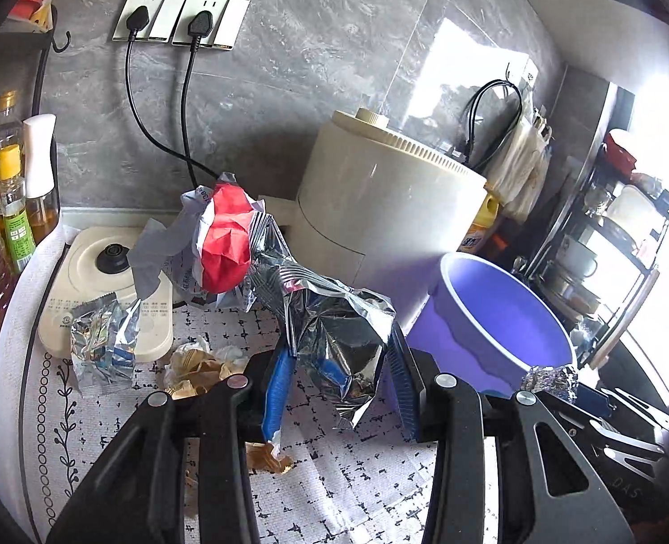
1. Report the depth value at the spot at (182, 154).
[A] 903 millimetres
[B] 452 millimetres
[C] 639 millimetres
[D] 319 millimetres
[D]
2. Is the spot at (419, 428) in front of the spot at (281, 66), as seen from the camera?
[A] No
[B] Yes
[B]
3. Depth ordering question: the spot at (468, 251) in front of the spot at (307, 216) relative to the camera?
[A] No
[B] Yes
[A]
